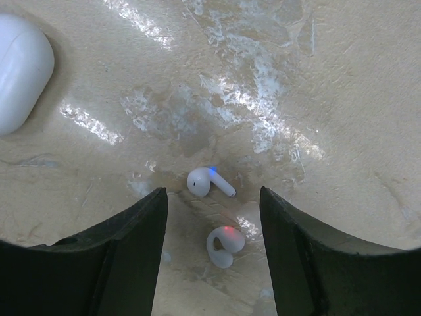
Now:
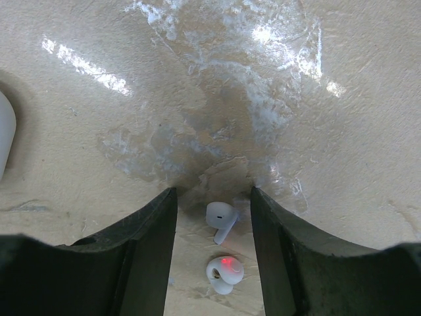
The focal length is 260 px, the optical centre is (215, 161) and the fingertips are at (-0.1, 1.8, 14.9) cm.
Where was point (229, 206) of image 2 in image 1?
[233, 170]
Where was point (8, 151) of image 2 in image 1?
[35, 100]
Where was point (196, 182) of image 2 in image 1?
[205, 143]
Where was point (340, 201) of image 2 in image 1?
[333, 170]
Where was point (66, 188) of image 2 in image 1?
[81, 143]
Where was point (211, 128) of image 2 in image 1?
[223, 91]
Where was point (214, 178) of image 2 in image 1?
[222, 140]
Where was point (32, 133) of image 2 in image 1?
[62, 85]
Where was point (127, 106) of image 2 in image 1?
[153, 66]
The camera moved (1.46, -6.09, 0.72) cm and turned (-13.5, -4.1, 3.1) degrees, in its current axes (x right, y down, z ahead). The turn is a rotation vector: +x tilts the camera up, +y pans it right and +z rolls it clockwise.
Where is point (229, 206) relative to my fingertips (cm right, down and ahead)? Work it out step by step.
Match in image 1: (233, 170)
Lens distortion: small
Corrected for the turn = (233, 170) rotated by (13.5, 4.1, -3.1) degrees = (251, 106)
Shift in y = 106 - 206 = -100 px
Pixels from centre = 106 - 161 = -55 px
Depth = (focal length · move down - pixels from centre · move ahead) / shift = (260 · (-6.09) - (-55) · 0.72) / (-100) = (-1583.4 - (-39.6)) / (-100) = -1543.8 / (-100) = 15.4 cm
Right of the camera = (x - centre x) · depth / focal length = (229 - 215) · 15.4 / 260 = 0.8 cm
Down from the camera = (y - centre y) · depth / focal length = (206 - 161) · 15.4 / 260 = 2.7 cm
Offset = (right, down, depth) - fingertips = (0.8, 2.7, 15.4) - (-0.1, 1.8, 14.9) = (0.9, 0.9, 0.5) cm
If I closed now, would that point be between the fingertips? yes
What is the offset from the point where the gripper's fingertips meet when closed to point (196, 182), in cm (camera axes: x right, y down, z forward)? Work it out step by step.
Match in image 1: (205, 143)
Lens distortion: small
Corrected for the turn = (205, 143) rotated by (13.5, 4.1, -3.1) degrees = (221, 79)
Shift in y = 79 - 182 = -103 px
Pixels from centre = 79 - 161 = -82 px
Depth = (focal length · move down - pixels from centre · move ahead) / shift = (260 · (-6.09) - (-82) · 0.72) / (-103) = (-1583.4 - (-59.04)) / (-103) = -1524.36 / (-103) = 14.8 cm
Right of the camera = (x - centre x) · depth / focal length = (196 - 215) · 14.8 / 260 = -1.1 cm
Down from the camera = (y - centre y) · depth / focal length = (182 - 161) · 14.8 / 260 = 1.2 cm
Offset = (right, down, depth) - fingertips = (-1.1, 1.2, 14.8) - (-0.1, 1.8, 14.9) = (-1.0, -0.6, -0.1) cm
If I closed now, would that point be between the fingertips? yes
